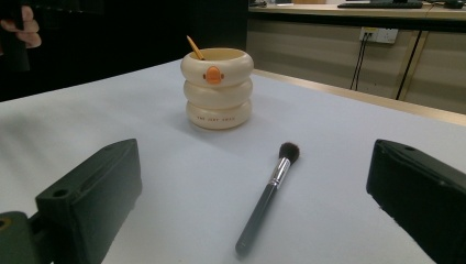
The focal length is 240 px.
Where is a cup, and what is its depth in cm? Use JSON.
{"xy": [218, 88], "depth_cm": 31.3}
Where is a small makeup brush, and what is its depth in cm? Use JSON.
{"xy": [288, 154], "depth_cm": 27.4}
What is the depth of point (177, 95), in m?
0.47
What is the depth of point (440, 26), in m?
0.86
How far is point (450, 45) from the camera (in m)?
1.14
